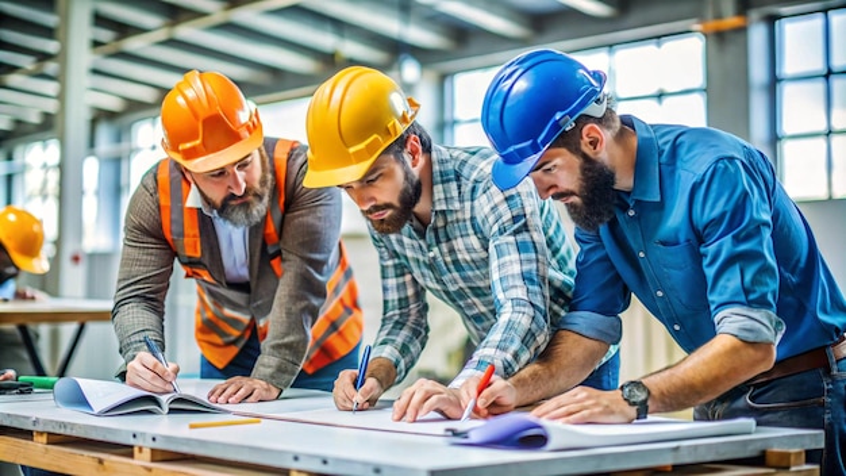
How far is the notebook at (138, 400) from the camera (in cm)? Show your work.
Opposite edges: (52, 391), (230, 411)
Actual size parallel to the image plane ≈ 40.6 cm
Size in the image = √((230 - 52)² + (411 - 391)²) = 179 px
Focal length ≈ 990 px
Depth = focal length · actual size / size in the image = 990 · 40.6 / 179 = 224.5 cm
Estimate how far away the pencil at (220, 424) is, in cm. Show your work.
Opposite edges: (188, 426), (261, 420)
Actual size parallel to the image plane ≈ 14.9 cm
Size in the image = √((261 - 188)² + (426 - 420)²) = 73 px
Depth = focal length · actual size / size in the image = 990 · 14.9 / 73 = 202.1 cm
